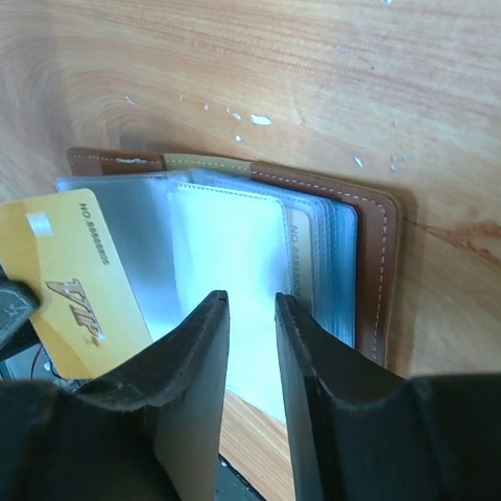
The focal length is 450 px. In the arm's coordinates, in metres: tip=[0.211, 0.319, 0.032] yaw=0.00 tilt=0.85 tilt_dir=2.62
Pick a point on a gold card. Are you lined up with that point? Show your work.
Gold card: at (47, 232)
Where the gripper would land, going straight down: (262, 290)
Gap right in the image ≈ -0.070 m
Gap up in the image ≈ 0.014 m
Image right, in the arm's axes = (cos(yaw), sin(yaw)) = (cos(0.00), sin(0.00)) = (1.000, 0.000)
Image up, in the arm's axes = (-sin(yaw), cos(yaw)) = (0.000, 1.000)
Move = gap right × image right + gap up × image up = -0.070 × (1.000, 0.000) + 0.014 × (0.000, 1.000) = (-0.070, 0.014) m
Goal = tip + move = (0.211, 0.319) + (-0.070, 0.014) = (0.141, 0.333) m
Length of the move = √((-0.070)² + 0.014²) = 0.071 m
Lined up (within 0.02 m)? 0.071 ≥ 0.02, so no
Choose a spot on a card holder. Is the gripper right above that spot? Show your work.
Card holder: at (93, 162)
Where the gripper would land, going straight down: (262, 290)
Gap right in the image ≈ -0.124 m
Gap up in the image ≈ 0.018 m
Image right, in the arm's axes = (cos(yaw), sin(yaw)) = (cos(0.00), sin(0.00)) = (1.000, 0.000)
Image up, in the arm's axes = (-sin(yaw), cos(yaw)) = (0.000, 1.000)
Move = gap right × image right + gap up × image up = -0.124 × (1.000, 0.000) + 0.018 × (0.000, 1.000) = (-0.124, 0.018) m
Goal = tip + move = (0.211, 0.319) + (-0.124, 0.018) = (0.087, 0.337) m
Length of the move = √((-0.124)² + 0.018²) = 0.125 m
Lined up (within 0.02 m)? 0.125 ≥ 0.02, so no
